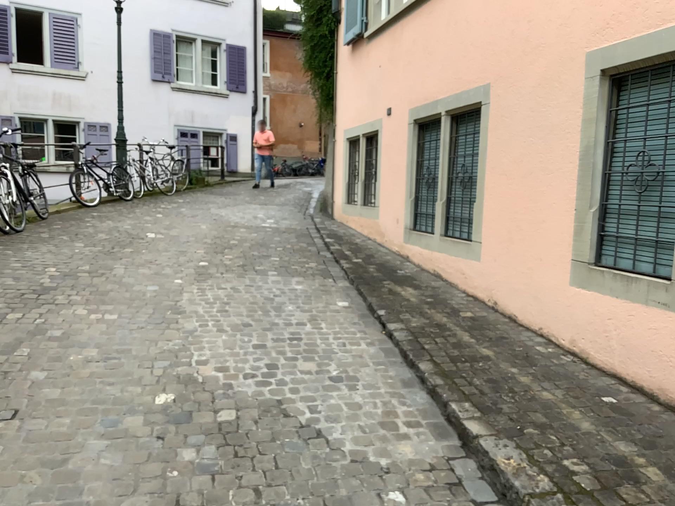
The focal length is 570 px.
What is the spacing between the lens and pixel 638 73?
3.08 metres

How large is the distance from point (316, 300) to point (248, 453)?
7.47 ft

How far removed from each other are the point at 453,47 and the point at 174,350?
3.47 meters

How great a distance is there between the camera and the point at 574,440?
2.52 meters

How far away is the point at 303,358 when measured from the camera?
3430mm

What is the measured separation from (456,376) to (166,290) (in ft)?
8.35

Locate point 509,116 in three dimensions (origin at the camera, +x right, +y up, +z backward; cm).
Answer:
(127, 99, -408)

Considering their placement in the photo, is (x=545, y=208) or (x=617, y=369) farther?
(x=545, y=208)

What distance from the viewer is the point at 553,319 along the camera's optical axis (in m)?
3.61

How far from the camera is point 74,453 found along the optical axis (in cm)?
232

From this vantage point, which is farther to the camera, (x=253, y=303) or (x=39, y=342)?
(x=253, y=303)

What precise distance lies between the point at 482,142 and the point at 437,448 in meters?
2.66

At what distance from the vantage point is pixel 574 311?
343cm

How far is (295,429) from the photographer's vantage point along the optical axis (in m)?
2.64

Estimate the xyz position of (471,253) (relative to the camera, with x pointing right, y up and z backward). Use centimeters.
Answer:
(116, 0, -468)

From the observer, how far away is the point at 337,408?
113 inches

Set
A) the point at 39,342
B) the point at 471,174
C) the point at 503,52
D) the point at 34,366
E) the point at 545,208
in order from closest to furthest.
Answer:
1. the point at 34,366
2. the point at 39,342
3. the point at 545,208
4. the point at 503,52
5. the point at 471,174

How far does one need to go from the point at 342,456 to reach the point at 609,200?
212cm

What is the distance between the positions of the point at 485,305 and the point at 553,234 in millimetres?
1032

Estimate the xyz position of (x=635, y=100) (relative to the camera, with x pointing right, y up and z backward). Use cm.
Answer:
(166, 84, -310)

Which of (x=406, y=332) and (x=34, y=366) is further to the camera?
(x=406, y=332)

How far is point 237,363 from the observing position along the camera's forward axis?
329 cm

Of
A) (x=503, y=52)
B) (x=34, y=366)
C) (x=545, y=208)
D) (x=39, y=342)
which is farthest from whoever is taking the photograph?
(x=503, y=52)
